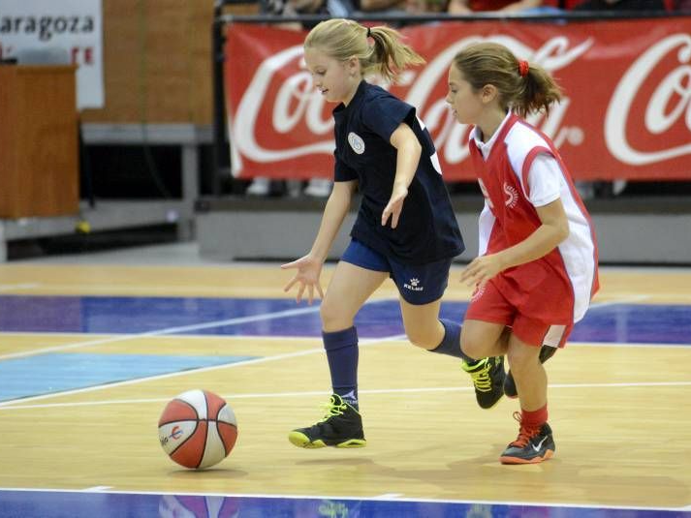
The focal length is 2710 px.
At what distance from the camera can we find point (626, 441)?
1020 centimetres

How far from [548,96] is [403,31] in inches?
463

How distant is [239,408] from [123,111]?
15.4 metres

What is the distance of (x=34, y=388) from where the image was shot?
12545 mm

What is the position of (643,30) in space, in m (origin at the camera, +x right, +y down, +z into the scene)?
(2.25, -1.73, 20.56)

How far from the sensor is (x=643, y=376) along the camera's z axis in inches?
510

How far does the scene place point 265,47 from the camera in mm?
21798

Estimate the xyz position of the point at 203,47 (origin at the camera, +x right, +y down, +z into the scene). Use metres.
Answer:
(-1.38, -2.05, 26.30)

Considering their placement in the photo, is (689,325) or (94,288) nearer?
(689,325)

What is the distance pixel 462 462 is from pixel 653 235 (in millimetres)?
11578

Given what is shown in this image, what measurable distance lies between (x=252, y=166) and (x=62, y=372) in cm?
887

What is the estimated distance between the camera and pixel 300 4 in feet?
73.7

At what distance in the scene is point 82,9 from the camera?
84.5ft

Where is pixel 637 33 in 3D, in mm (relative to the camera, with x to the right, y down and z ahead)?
(2212, -1712, 20569)

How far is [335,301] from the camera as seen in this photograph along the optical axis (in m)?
10.1

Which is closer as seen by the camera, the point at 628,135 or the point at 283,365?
the point at 283,365

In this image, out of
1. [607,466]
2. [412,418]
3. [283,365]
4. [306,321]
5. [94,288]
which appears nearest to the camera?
[607,466]

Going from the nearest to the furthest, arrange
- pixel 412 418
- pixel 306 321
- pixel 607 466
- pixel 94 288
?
pixel 607 466, pixel 412 418, pixel 306 321, pixel 94 288

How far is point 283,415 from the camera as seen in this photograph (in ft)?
37.0

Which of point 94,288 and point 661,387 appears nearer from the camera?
point 661,387

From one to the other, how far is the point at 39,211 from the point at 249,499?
48.3 ft

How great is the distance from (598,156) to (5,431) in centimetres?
1065

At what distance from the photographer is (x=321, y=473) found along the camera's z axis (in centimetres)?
931
